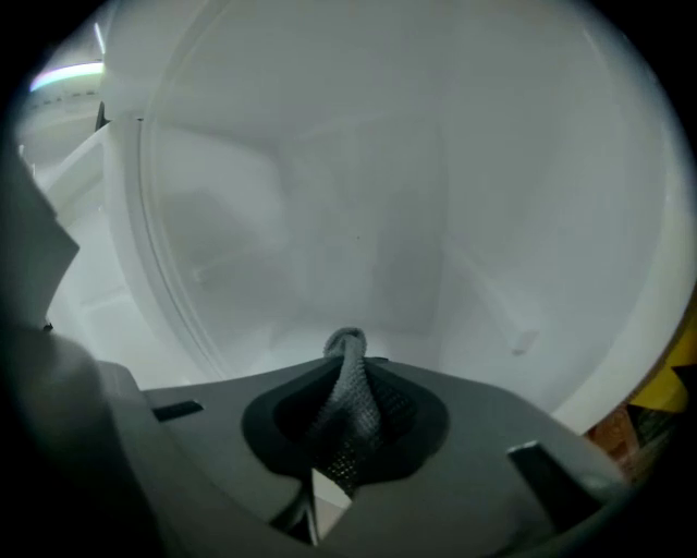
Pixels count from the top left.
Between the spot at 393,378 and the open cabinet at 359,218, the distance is 0.149 m.
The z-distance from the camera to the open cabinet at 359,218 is 0.169 m.
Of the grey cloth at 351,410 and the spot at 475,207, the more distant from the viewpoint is the spot at 475,207.
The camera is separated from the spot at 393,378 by 0.071 m.
